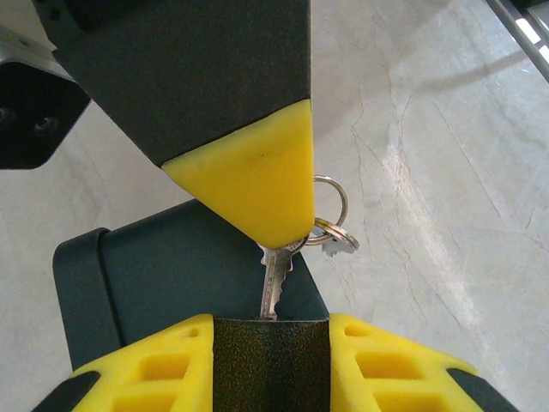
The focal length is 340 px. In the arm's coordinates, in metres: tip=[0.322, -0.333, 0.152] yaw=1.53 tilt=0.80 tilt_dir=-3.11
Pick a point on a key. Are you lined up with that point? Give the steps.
Key: at (274, 284)
Spot straight below the gripper: (272, 334)
Gap right in the image ≈ 0.001 m
Gap up in the image ≈ 0.013 m
Image right, in the arm's axes = (cos(yaw), sin(yaw)) = (cos(1.53), sin(1.53)) = (0.041, 0.999)
Image up, in the arm's axes = (-sin(yaw), cos(yaw)) = (-0.999, 0.041)
Move = gap right · image right + gap up · image up = 0.001 · (0.041, 0.999) + 0.013 · (-0.999, 0.041) = (-0.013, 0.002) m
Target = tip + move = (0.322, -0.333) + (-0.013, 0.002) = (0.309, -0.331) m
Length of the move = √((-0.013)² + 0.002²) = 0.013 m
Lined up (within 0.02 m)? 0.013 < 0.02, so yes
